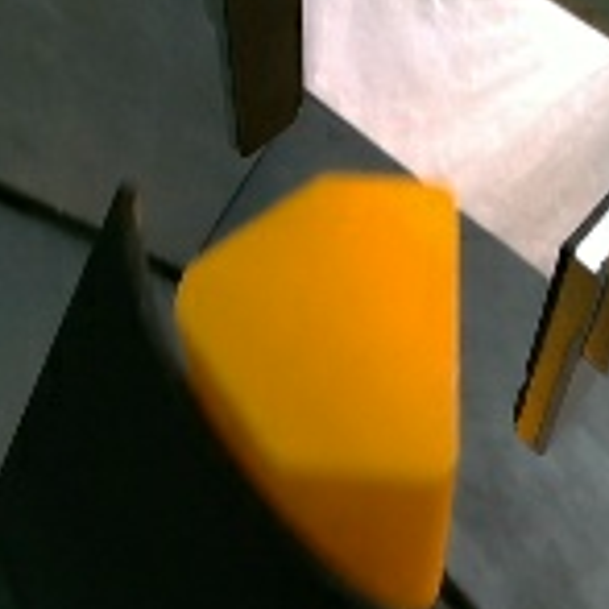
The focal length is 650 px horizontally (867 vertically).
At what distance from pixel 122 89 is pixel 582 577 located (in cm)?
35.5

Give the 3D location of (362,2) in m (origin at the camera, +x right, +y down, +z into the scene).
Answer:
(0.068, -0.257, 0.758)

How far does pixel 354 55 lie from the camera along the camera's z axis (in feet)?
2.450

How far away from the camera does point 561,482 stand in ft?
1.164

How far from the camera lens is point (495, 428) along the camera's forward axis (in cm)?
37.9

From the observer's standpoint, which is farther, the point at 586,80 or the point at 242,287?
the point at 586,80

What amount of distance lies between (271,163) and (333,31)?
27.5 cm

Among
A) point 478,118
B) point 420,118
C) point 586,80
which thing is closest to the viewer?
point 586,80

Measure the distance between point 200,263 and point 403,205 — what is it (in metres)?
0.047

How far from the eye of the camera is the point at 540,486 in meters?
0.353

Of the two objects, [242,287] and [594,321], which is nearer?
[594,321]

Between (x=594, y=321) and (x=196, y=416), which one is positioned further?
(x=196, y=416)

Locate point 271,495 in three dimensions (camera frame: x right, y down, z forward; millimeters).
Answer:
(-6, 26, 118)

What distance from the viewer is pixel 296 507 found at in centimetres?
11.6

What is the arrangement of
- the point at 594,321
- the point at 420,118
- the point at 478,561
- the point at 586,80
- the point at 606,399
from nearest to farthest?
1. the point at 594,321
2. the point at 478,561
3. the point at 606,399
4. the point at 586,80
5. the point at 420,118

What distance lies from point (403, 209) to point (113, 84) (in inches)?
13.02

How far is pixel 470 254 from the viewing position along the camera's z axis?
18.68 inches

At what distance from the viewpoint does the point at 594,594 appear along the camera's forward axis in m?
0.314

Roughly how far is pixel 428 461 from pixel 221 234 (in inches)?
15.51

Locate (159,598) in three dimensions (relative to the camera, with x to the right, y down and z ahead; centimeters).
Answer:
(-2.9, 4.5, 13.0)

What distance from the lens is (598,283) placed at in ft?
0.332

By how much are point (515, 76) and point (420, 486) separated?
1.873 feet

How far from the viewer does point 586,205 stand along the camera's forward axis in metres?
0.547
